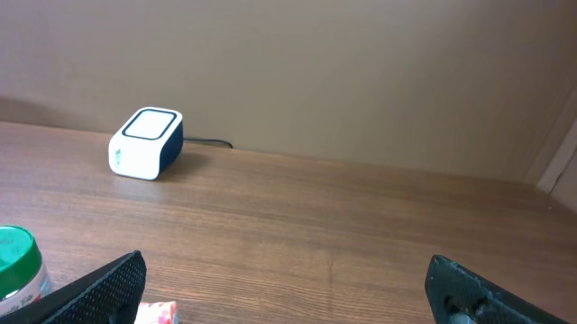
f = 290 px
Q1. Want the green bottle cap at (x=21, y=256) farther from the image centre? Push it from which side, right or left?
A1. Right

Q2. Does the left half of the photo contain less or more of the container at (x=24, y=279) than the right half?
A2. More

